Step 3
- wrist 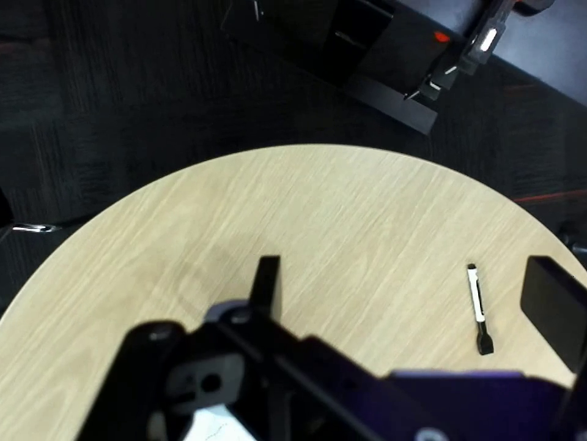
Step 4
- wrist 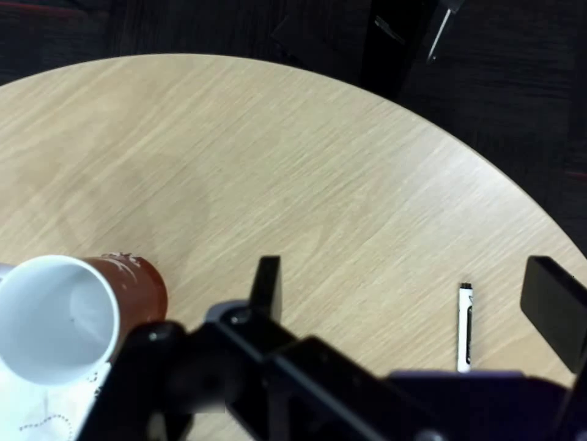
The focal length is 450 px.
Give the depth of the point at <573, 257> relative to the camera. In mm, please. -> 379 millimeters
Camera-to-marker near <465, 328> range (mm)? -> 369 millimeters
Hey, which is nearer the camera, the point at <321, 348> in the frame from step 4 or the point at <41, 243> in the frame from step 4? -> The point at <321, 348> in the frame from step 4
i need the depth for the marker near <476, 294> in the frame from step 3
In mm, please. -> 555 millimeters
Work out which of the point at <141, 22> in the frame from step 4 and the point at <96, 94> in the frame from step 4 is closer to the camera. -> The point at <96, 94> in the frame from step 4
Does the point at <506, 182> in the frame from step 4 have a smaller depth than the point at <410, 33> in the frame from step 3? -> Yes
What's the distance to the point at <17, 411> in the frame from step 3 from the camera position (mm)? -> 583 millimeters
